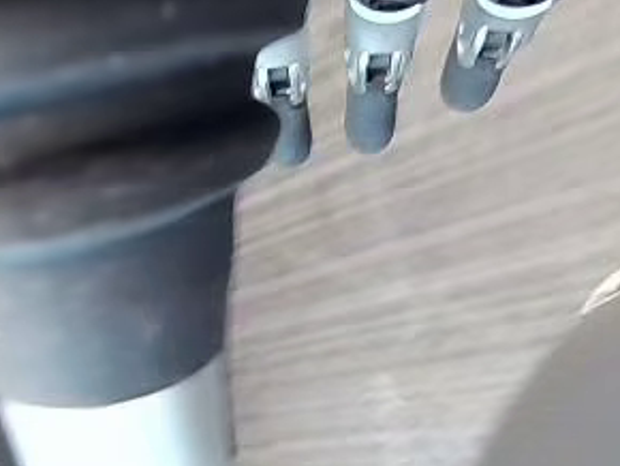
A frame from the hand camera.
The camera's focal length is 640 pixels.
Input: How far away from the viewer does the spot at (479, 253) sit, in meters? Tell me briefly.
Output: Seen from the camera, the spot at (479, 253) lies at a depth of 0.689 m.
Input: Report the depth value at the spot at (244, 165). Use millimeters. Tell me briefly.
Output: From the viewpoint of this photo, the spot at (244, 165) is 70 mm away.
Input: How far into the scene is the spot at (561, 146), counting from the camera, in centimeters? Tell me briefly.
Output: The spot at (561, 146) has a depth from the camera of 64.5 cm.
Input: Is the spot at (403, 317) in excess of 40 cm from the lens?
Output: Yes.
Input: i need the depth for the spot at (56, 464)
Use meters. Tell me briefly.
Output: The range from the camera to the spot at (56, 464) is 0.066 m.
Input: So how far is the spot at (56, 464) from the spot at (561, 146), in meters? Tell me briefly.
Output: Between the spot at (56, 464) and the spot at (561, 146), the distance is 0.644 m.
